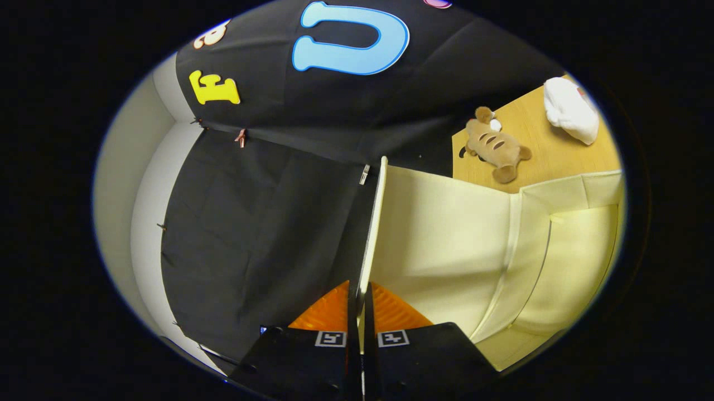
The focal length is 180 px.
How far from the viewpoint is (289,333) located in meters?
0.059

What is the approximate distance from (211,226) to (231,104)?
0.674 metres

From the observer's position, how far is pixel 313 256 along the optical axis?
75.8 cm

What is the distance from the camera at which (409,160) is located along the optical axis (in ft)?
2.698

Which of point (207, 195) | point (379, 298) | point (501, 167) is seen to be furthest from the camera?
point (207, 195)

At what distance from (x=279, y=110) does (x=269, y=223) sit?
56.6 cm

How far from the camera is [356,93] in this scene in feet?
1.614

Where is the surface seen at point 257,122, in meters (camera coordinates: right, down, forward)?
(-0.509, -0.480, 0.698)

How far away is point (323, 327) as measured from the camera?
7.3cm

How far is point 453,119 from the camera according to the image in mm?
531

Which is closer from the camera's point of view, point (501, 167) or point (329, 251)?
point (501, 167)

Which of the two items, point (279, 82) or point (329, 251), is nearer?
point (279, 82)

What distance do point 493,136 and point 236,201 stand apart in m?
1.011

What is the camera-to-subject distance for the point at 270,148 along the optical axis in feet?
2.644

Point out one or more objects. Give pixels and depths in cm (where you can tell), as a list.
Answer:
- cream storage box [563,261]
- wooden table [549,158]
- brown striped plush toy [496,146]: 32.2 cm
- white shoe [569,108]

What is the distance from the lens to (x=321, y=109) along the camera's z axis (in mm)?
600

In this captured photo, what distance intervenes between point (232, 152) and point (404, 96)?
2.893 feet

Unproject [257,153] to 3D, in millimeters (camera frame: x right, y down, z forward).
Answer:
(-530, -317, 790)
